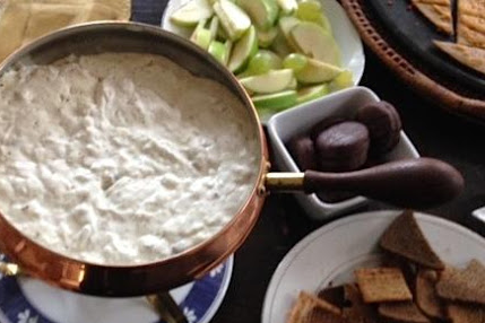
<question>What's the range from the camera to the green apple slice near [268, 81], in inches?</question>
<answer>Its depth is about 43.0 in.</answer>
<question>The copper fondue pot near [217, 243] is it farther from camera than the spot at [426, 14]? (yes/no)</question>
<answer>no</answer>
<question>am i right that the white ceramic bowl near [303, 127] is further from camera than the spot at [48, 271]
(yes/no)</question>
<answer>yes</answer>
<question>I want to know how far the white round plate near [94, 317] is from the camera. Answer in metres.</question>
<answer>The depth is 0.984 m.</answer>
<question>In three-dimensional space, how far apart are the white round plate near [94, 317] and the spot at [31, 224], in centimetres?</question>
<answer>About 12.8 cm, straight-line.</answer>
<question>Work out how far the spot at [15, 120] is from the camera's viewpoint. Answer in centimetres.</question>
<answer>Estimated at 93.2 cm.</answer>
